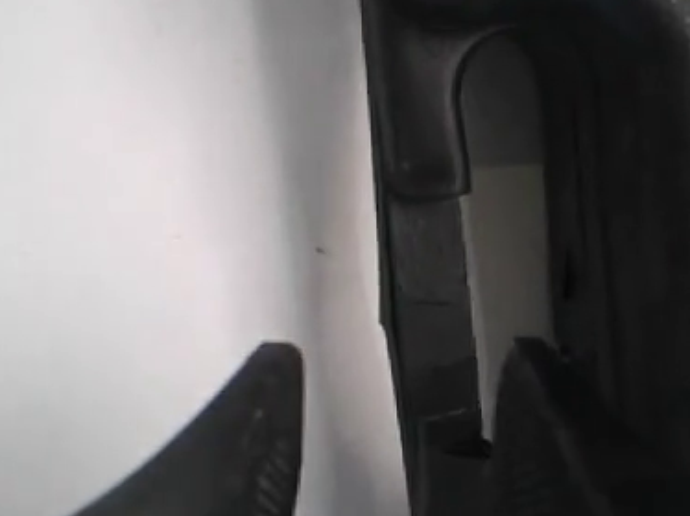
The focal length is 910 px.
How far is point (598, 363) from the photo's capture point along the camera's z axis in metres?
0.178

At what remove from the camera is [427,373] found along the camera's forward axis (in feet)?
0.558

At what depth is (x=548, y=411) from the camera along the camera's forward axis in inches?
3.86

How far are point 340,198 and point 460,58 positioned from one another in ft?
0.166

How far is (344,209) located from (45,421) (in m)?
0.076

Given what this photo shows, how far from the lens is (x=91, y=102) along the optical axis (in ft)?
0.615

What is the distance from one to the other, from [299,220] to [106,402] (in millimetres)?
56

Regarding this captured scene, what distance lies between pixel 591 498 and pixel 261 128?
12.7cm

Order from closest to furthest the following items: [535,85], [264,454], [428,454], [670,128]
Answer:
[264,454]
[670,128]
[428,454]
[535,85]

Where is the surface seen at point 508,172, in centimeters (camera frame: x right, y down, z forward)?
(3.7, -1.9, 20.1)

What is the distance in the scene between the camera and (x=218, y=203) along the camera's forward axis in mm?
194

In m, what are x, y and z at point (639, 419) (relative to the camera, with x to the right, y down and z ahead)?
(0.054, 0.030, 0.167)

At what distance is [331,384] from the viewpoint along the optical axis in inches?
8.04

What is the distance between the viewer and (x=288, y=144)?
0.638 feet

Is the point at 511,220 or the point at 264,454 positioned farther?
the point at 511,220

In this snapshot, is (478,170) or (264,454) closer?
(264,454)

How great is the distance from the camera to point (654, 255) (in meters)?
0.156

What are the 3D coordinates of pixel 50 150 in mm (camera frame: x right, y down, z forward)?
(-59, -22, 188)

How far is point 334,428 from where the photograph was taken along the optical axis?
0.206 meters

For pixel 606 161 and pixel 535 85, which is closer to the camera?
pixel 606 161

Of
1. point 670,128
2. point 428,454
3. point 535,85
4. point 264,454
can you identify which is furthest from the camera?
point 535,85

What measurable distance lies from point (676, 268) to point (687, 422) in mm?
27

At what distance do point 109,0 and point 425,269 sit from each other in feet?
0.277
